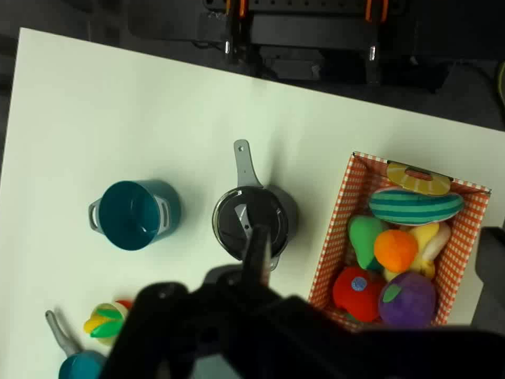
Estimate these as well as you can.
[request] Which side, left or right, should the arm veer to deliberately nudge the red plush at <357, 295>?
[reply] Right
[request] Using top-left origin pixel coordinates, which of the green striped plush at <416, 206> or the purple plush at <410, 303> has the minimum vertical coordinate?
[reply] The green striped plush
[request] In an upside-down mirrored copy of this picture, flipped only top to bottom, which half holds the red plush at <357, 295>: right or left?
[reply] Right
